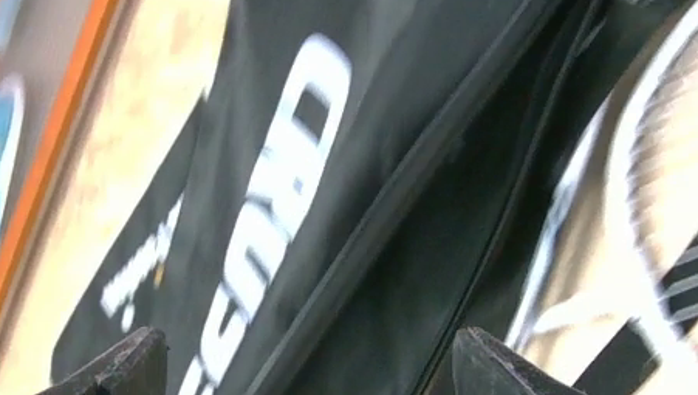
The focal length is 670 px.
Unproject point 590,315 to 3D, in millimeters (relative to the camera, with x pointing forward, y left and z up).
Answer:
(258, -92, -45)

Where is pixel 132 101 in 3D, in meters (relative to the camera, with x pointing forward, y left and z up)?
(0.497, 0.160, 0.070)

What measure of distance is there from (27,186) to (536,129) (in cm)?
41.6

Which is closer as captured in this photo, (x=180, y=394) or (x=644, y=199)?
(x=644, y=199)

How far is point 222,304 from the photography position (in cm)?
34.4

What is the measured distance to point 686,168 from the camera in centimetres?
25.3

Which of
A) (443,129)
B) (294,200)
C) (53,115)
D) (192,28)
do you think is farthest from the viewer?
(53,115)

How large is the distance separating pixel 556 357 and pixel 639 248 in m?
0.053

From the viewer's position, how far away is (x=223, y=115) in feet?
1.237

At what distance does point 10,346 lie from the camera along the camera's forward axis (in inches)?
21.60

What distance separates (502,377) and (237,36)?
0.301 metres

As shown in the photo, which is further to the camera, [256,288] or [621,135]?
[256,288]

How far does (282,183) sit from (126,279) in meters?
0.168

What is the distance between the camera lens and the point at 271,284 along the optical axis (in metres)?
0.307

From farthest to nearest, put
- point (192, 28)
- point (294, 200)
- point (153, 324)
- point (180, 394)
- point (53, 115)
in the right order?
point (53, 115)
point (192, 28)
point (153, 324)
point (180, 394)
point (294, 200)

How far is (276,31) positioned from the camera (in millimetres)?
354

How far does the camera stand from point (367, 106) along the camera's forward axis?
261 millimetres

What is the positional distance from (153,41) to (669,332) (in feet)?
1.289

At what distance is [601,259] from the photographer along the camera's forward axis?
26.4cm

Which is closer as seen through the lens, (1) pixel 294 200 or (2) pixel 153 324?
(1) pixel 294 200

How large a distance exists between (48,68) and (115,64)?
0.080 meters

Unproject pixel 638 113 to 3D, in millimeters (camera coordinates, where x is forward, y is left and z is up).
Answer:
(262, -108, 31)

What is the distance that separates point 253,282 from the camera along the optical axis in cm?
32.8
